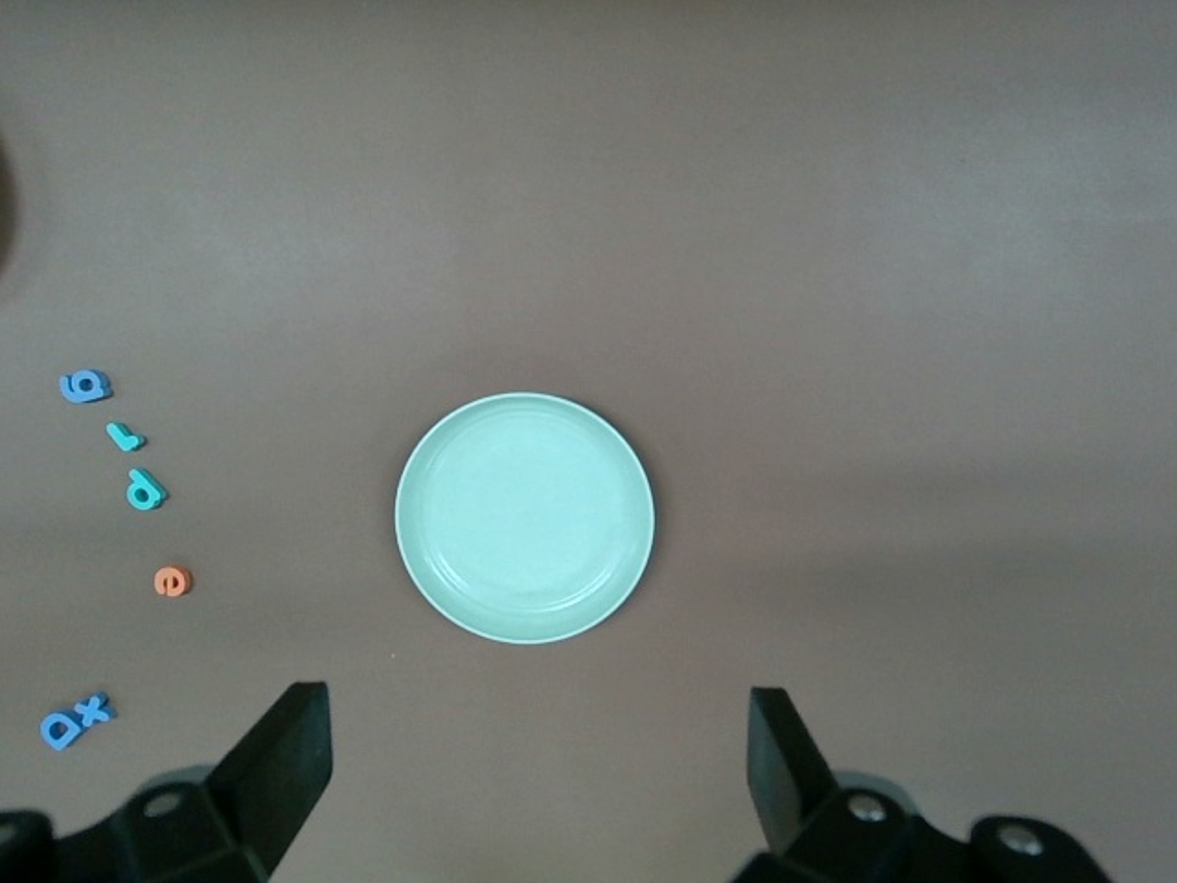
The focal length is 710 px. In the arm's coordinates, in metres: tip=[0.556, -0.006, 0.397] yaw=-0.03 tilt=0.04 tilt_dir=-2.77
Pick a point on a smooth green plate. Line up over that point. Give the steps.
Smooth green plate: at (525, 501)
Where the gripper would land: (593, 454)
Offset right in the picture ≈ -0.055 m
Offset up in the picture ≈ -0.037 m
Picture right, in the arm's axes = (cos(yaw), sin(yaw)) = (cos(-0.03), sin(-0.03)) = (1.000, -0.030)
Picture up, in the arm's axes = (-sin(yaw), cos(yaw)) = (0.030, 1.000)
Move = offset right × picture right + offset up × picture up = -0.055 × (1.000, -0.030) + (-0.037) × (0.030, 1.000) = (-0.056, -0.035) m
Target = tip + move = (0.556, -0.006) + (-0.056, -0.035) = (0.500, -0.041) m
Length of the move = √((-0.056)² + (-0.035)²) = 0.066 m
Already lined up (within 0.02 m)? 0.066 ≥ 0.02, so no
